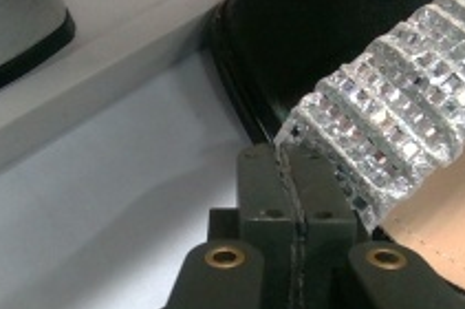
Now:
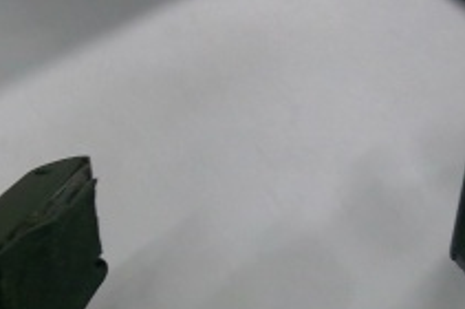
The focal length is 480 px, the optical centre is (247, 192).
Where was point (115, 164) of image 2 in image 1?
out of view
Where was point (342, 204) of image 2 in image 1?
out of view
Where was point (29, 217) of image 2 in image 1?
on the gripper
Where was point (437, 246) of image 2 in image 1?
out of view
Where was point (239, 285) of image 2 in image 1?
out of view
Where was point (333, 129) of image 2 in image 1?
out of view
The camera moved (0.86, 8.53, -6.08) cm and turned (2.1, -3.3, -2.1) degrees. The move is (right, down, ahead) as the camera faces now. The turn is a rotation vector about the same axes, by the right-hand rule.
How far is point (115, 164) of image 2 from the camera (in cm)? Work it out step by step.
Same point in image 1: out of view, so can't triangulate
Depth by eye ≈ 13.6 cm
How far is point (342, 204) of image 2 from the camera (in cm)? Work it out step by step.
Same point in image 1: out of view, so can't triangulate
Depth by eye ≈ 13.6 cm
